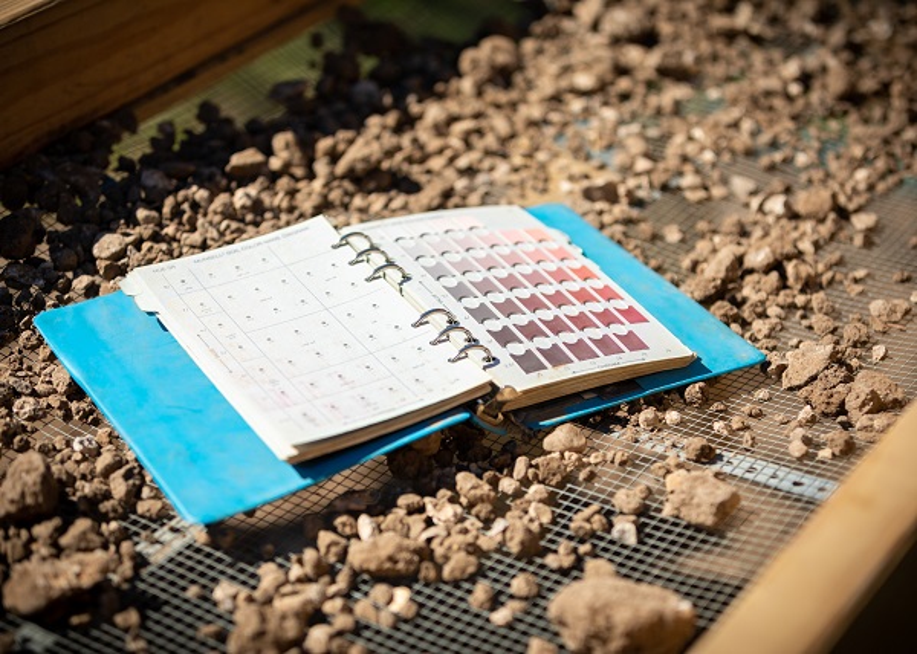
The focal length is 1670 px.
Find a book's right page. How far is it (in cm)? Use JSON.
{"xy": [528, 301], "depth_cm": 90.8}
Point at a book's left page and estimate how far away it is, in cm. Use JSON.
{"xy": [303, 339], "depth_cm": 86.1}
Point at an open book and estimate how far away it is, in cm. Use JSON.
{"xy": [398, 321], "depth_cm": 87.6}
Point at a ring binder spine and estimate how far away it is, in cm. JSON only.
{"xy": [427, 314], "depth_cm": 87.1}
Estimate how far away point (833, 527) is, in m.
0.744
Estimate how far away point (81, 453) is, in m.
0.839
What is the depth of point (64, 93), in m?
1.036
